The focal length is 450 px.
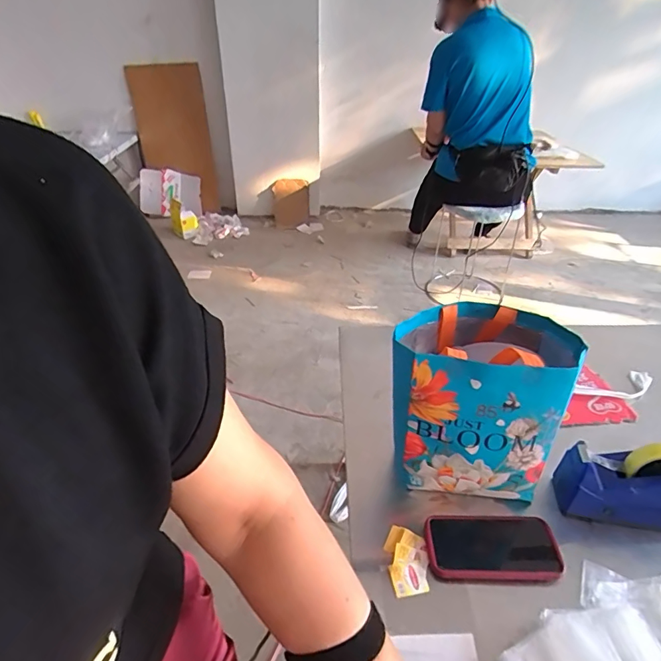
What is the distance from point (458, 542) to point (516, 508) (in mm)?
114

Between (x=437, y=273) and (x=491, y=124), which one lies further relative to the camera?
(x=437, y=273)

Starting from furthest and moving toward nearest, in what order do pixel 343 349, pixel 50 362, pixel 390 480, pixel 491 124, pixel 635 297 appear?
pixel 635 297, pixel 491 124, pixel 343 349, pixel 390 480, pixel 50 362

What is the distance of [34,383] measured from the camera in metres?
0.179

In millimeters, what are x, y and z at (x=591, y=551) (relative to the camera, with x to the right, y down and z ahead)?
(374, 317, 640)

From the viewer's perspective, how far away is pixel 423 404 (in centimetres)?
60.2

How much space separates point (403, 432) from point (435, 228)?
2.260 metres

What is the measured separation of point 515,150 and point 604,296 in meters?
0.948

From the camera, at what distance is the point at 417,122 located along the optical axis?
2362 mm

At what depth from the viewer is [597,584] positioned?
0.571 m

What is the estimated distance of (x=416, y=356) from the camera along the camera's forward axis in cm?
57.2

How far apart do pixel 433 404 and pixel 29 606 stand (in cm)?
48.9

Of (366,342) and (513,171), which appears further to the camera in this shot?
(513,171)

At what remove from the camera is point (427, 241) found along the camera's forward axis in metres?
2.653

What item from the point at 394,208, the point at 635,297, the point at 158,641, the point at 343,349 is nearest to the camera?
the point at 158,641

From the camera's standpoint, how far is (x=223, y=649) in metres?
0.422

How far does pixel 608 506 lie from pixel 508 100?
1480mm

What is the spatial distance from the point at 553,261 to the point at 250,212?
72.15 inches

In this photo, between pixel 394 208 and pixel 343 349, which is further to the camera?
pixel 394 208

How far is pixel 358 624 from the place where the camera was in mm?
318

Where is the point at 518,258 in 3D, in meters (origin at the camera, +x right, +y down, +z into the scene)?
(1.052, -0.403, 2.498)

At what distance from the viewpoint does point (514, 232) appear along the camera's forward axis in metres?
2.498

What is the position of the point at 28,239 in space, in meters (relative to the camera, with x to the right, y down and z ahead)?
(-0.121, -0.036, 0.179)
